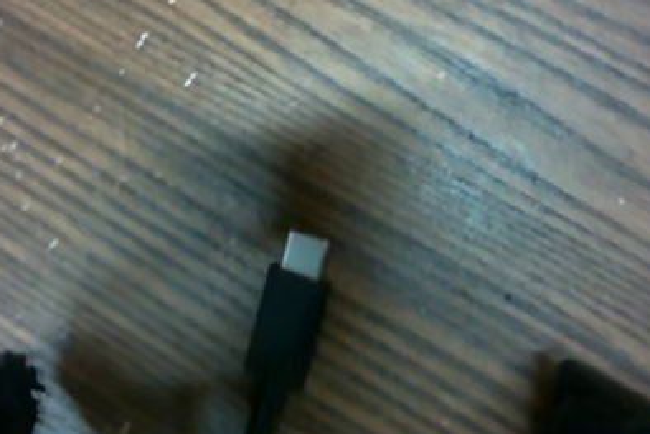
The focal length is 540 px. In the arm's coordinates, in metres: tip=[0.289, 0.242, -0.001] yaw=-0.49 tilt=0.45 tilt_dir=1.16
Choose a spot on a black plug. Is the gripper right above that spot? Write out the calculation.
Black plug: pixel (291, 312)
Going straight down, the gripper lands at: (298, 377)
Offset right in the picture: about -0.002 m
Offset up in the picture: about 0.012 m
Picture right, in the arm's axes = (cos(yaw), sin(yaw)) = (cos(-0.49), sin(-0.49)) = (0.882, -0.471)
Picture up, in the arm's axes = (-sin(yaw), cos(yaw)) = (0.471, 0.882)
Move = offset right * picture right + offset up * picture up = -0.002 * (0.882, -0.471) + 0.012 * (0.471, 0.882) = (0.004, 0.012) m
Goal = tip + move = (0.289, 0.242) + (0.004, 0.012) = (0.293, 0.254) m
Distance to move = sqrt(0.004^2 + 0.012^2) = 0.013 m
Lined up (within 0.02 m)? 0.013 < 0.02, so yes
